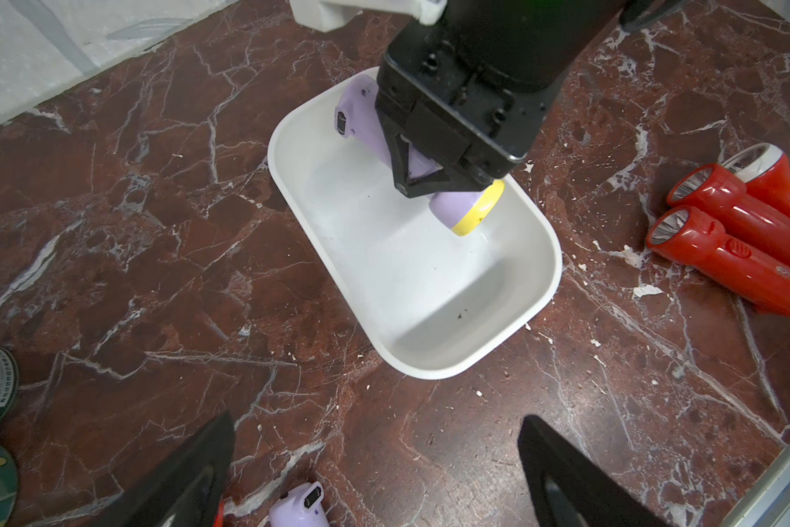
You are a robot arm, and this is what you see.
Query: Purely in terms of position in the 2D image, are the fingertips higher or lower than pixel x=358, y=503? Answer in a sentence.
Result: In the 2D image, the fingertips appear higher than pixel x=358, y=503.
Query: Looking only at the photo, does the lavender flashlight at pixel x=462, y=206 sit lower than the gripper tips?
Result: No.
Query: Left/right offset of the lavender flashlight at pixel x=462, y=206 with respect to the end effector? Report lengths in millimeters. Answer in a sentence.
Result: The side offset from the fingertips to the lavender flashlight at pixel x=462, y=206 works out to 57 mm to the right.
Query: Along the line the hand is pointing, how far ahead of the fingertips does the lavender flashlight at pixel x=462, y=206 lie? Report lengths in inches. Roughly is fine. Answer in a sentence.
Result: Along the tool axis, the lavender flashlight at pixel x=462, y=206 sits beyond the tool tip by 5 in.
